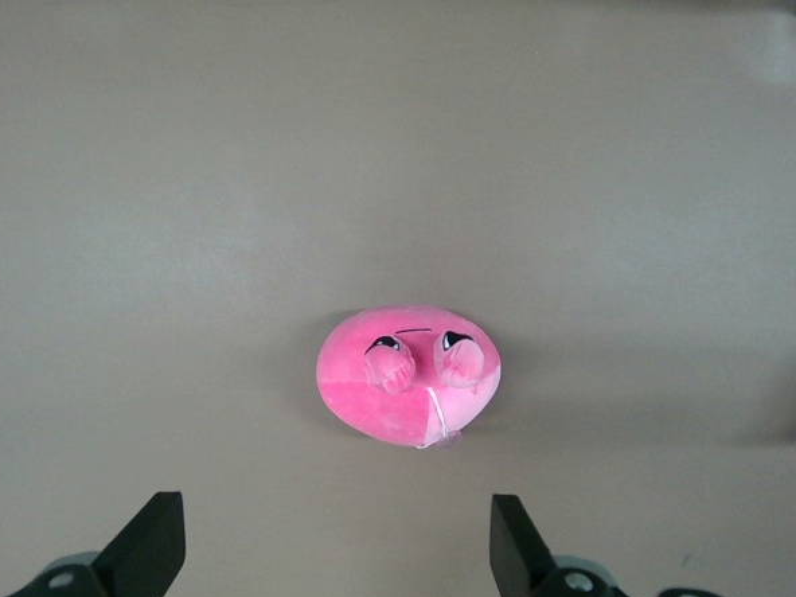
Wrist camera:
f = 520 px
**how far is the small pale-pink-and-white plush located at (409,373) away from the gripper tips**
0.284m

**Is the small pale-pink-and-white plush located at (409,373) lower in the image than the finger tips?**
no

